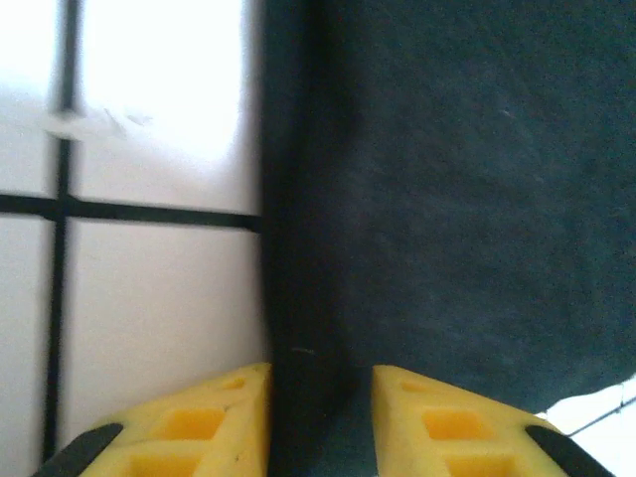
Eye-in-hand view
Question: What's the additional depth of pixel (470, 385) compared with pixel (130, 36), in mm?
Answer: Roughly 70 mm farther from the camera.

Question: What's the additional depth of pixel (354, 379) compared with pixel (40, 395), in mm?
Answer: Roughly 39 mm farther from the camera.

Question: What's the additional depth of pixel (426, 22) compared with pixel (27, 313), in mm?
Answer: Roughly 52 mm farther from the camera.

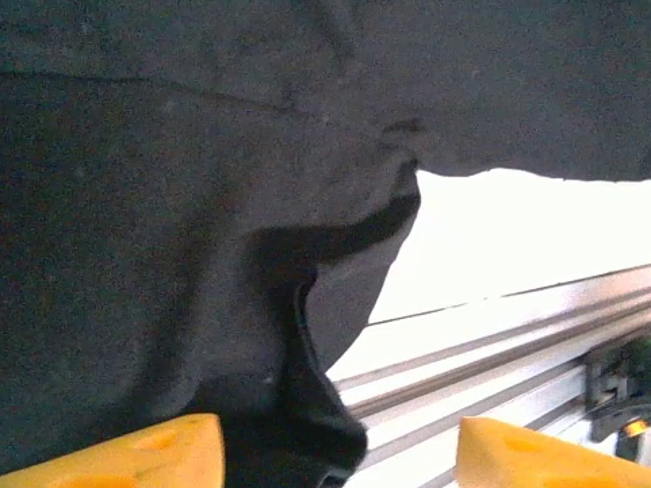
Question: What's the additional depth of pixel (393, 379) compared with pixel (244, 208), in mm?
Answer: Roughly 55 mm farther from the camera.

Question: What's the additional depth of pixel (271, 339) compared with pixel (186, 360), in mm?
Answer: Roughly 27 mm farther from the camera.

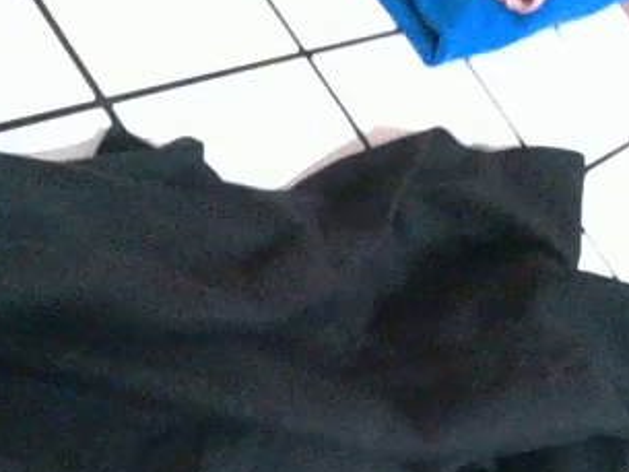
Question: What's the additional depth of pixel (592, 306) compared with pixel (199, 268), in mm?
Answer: Roughly 39 mm farther from the camera.

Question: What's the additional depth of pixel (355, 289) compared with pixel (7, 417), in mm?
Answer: Roughly 91 mm farther from the camera.

